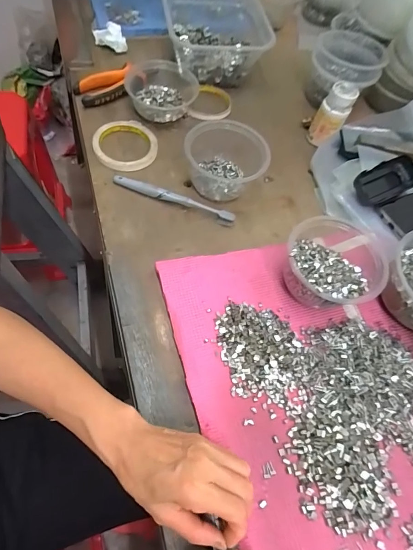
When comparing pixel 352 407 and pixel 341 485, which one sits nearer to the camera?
pixel 341 485

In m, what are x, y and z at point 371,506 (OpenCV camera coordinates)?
(0.158, 0.229, 0.340)

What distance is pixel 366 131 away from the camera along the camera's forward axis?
0.643 meters

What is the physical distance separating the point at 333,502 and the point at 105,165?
1.662ft

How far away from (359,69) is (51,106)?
1162 mm

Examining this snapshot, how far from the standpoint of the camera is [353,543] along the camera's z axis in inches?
12.74

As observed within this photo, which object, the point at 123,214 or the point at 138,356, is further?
the point at 123,214

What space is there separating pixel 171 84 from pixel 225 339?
0.454m

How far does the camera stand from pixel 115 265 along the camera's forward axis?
44.5 cm

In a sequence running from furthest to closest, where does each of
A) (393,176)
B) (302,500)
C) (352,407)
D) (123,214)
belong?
(393,176)
(123,214)
(352,407)
(302,500)

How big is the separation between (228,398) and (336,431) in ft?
0.374

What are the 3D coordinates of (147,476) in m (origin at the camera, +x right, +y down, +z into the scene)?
(-0.050, 0.167, 0.263)

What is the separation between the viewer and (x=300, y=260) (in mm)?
424

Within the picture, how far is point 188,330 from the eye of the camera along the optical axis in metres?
0.407

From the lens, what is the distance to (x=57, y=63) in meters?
1.414

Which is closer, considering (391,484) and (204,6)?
(391,484)

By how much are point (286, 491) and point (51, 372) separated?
25.9 cm

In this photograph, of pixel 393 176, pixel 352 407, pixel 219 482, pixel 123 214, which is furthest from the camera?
pixel 393 176

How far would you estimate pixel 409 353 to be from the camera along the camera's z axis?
44.4cm

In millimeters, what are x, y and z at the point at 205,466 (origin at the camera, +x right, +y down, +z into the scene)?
(-2, 159, 271)

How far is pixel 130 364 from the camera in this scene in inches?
14.98

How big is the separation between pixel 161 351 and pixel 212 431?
0.106m

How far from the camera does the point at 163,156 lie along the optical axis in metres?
0.563
